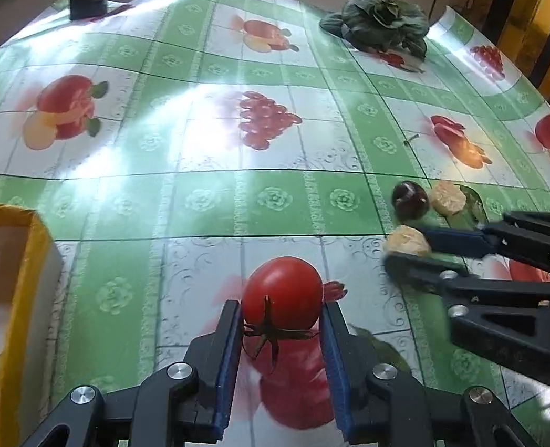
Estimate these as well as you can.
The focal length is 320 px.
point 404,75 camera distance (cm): 39.6
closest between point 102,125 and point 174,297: point 174,297
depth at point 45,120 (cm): 22.7
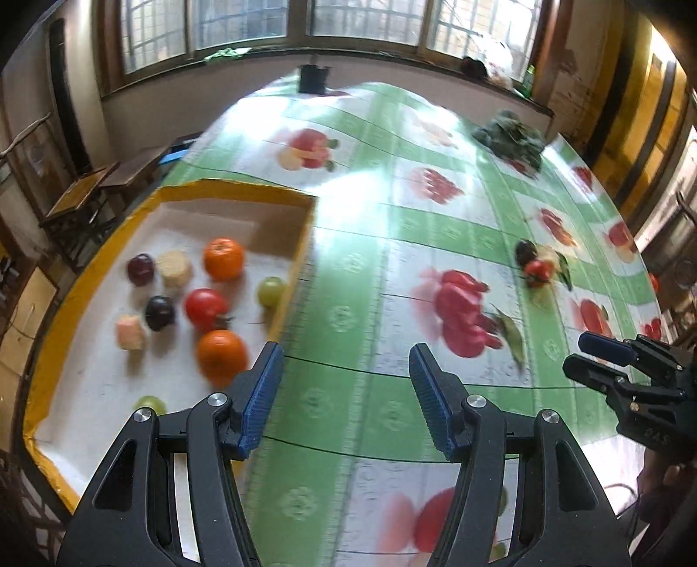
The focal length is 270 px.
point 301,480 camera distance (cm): 13.0
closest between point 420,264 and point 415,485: point 415,485
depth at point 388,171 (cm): 34.5
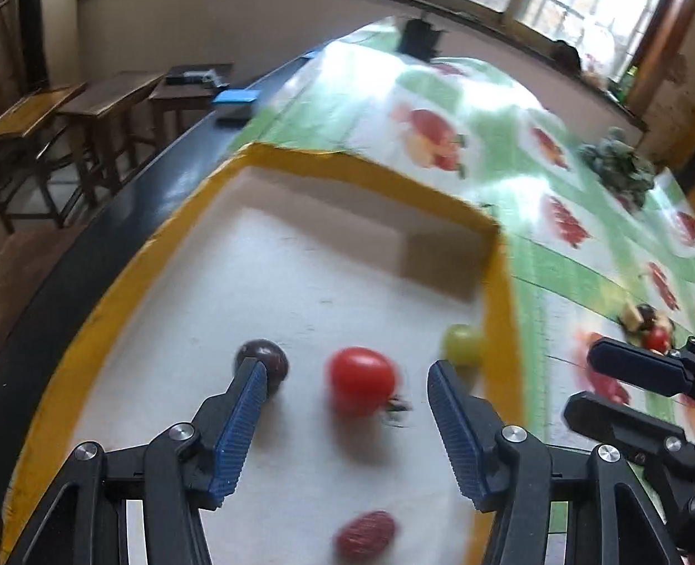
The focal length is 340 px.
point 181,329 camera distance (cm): 16.3
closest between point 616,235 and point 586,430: point 586,430
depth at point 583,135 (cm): 111.5
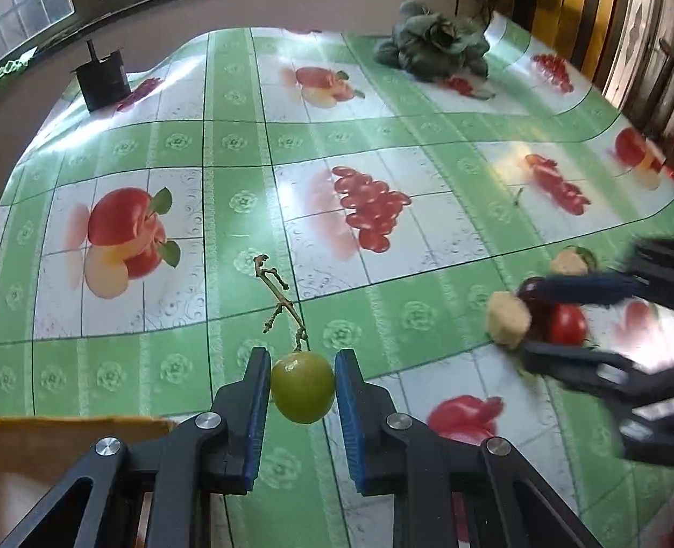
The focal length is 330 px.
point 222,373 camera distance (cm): 18.0
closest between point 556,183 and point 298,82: point 556,183
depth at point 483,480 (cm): 6.1
